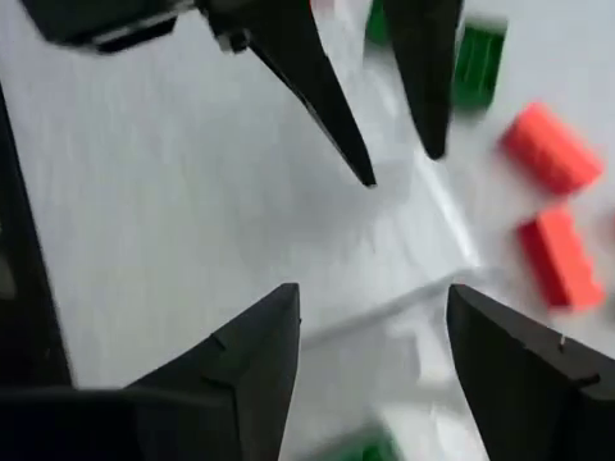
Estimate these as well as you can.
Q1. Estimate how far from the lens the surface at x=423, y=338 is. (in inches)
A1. Approx. 10.7 in.

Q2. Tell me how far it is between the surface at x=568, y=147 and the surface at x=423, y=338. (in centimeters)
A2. Approx. 16.0 cm.

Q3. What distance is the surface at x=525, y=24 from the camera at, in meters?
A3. Approx. 0.313 m.

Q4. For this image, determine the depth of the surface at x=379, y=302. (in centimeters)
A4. Approx. 27.8 cm.

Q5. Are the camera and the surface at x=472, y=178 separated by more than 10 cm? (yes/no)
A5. Yes.

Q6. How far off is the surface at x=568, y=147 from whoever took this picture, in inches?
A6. Approx. 10.3 in.

